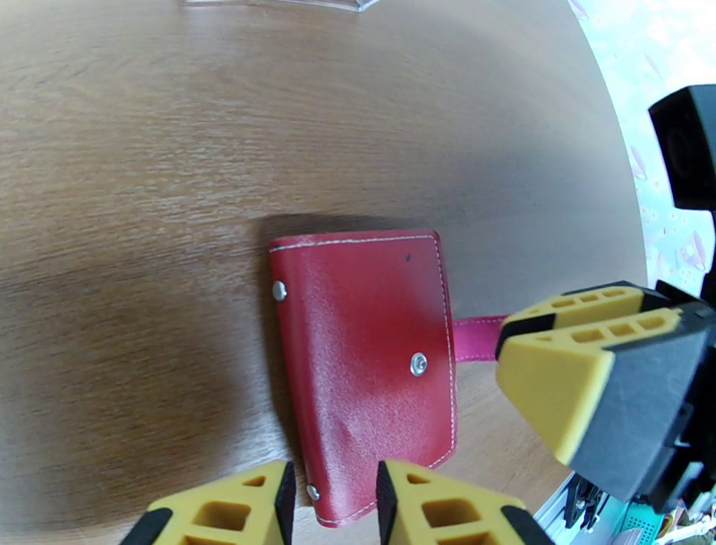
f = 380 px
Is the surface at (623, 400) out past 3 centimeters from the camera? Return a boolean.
True

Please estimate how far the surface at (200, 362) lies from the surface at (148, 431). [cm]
approx 3.0 centimeters

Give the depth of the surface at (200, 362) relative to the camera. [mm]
I'd estimate 112 millimeters.

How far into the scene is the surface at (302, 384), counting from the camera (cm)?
Approximately 11.7 centimeters.

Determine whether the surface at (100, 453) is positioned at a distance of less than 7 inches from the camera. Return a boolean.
True

